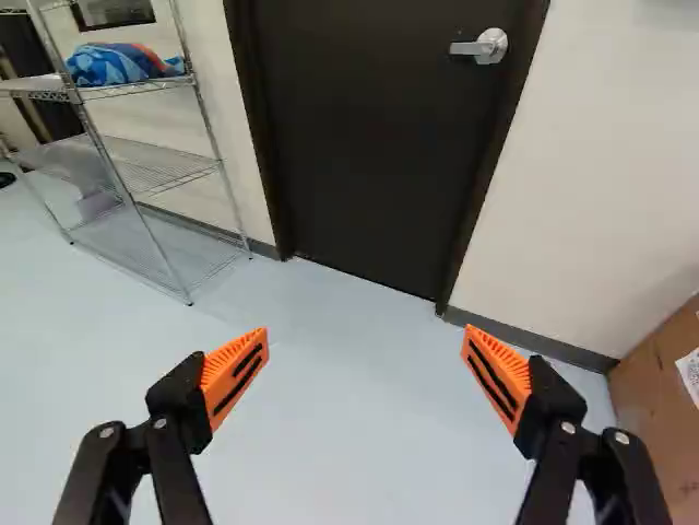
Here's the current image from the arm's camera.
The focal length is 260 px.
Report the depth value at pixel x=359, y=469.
0.792m
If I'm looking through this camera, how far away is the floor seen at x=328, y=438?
0.854m
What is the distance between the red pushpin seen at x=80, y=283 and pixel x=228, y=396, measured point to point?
no red pushpin in this image
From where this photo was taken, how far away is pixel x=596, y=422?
0.903m
